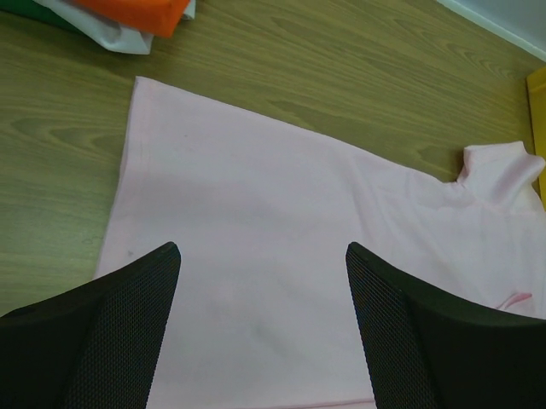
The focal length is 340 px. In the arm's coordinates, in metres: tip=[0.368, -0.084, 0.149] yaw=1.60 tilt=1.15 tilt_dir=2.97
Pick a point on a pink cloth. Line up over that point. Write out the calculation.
Pink cloth: pixel (262, 199)
Going straight down, the gripper lands at: (201, 267)
Error right in the picture ~ 0.052 m
Error up in the picture ~ 0.061 m
Picture right, in the arm's axes = (cos(yaw), sin(yaw)) = (cos(1.60), sin(1.60)) = (-0.029, 1.000)
Picture up, in the arm's axes = (-sin(yaw), cos(yaw)) = (-1.000, -0.029)
Move = error right * picture right + error up * picture up = 0.052 * (-0.029, 1.000) + 0.061 * (-1.000, -0.029) = (-0.063, 0.050) m
New position = tip + move = (0.368, -0.084) + (-0.063, 0.050) = (0.305, -0.034) m
Length of the move = sqrt((-0.063)**2 + 0.050**2) = 0.080 m
Already lined up (within 0.02 m)? 0.080 >= 0.02, so no
